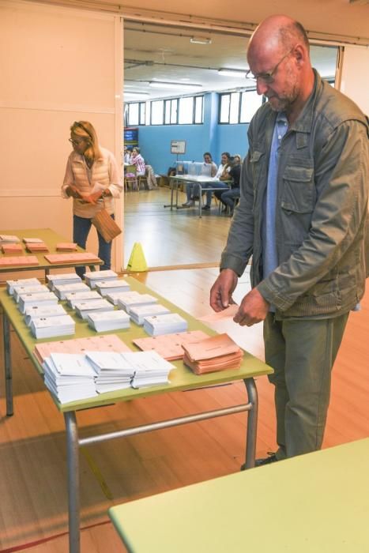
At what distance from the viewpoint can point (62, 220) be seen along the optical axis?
5.72 metres

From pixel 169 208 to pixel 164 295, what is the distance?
7223 mm

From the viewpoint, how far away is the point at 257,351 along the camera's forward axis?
3889 millimetres

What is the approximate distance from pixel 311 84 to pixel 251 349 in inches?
97.0

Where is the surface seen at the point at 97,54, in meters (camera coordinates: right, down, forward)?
(-0.87, -2.23, 5.49)

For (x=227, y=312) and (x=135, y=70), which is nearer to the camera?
(x=227, y=312)

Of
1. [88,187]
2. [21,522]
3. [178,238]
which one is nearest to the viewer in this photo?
[21,522]

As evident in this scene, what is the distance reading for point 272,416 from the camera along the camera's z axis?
2928mm

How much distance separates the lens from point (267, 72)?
1.61 meters

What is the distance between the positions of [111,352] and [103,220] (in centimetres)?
272

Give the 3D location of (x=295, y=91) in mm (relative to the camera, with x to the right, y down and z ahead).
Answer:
(337, -561, 1663)

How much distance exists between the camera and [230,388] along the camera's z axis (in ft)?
10.7

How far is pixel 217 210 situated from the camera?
1205 cm

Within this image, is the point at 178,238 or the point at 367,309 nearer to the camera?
the point at 367,309

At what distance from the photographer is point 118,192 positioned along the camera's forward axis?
182 inches

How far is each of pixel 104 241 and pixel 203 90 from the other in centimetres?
1199

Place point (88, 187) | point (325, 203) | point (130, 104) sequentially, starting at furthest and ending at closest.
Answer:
1. point (130, 104)
2. point (88, 187)
3. point (325, 203)

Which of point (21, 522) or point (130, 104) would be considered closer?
point (21, 522)

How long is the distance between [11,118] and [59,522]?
13.9 ft

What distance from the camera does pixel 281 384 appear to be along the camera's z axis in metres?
2.11

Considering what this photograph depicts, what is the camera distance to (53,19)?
5.22 m

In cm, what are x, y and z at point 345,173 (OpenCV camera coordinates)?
(47, -30, 159)

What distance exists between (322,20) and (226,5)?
1246 mm
